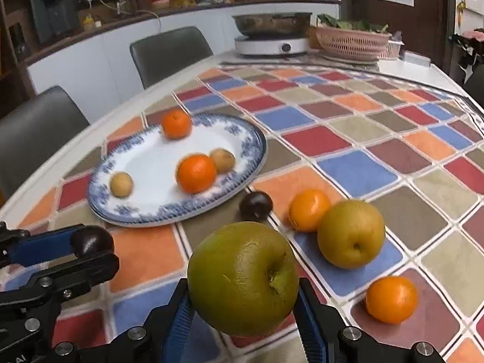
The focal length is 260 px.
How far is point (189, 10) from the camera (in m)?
1.221
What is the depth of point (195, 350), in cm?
14.6
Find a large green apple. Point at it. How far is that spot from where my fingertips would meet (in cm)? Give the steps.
Where the fingertips would meet: at (246, 286), depth ≈ 12.9 cm
Large green apple: at (242, 277), depth ≈ 8.9 cm
Ahead = object depth − fingertip depth = 8.9 − 12.9 = -4.0 cm
Right of the fingertips ≈ -0.2 cm
Down from the fingertips ≈ -1.5 cm
Straight-line distance = √(ahead² + right² + down²) = √((-4.0)² + (-0.2)² + (-1.5)²) = 4.3 cm
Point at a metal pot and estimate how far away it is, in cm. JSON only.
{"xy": [272, 25], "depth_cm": 59.8}
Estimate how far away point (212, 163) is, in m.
0.237
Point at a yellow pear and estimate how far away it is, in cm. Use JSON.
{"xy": [351, 233], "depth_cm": 15.0}
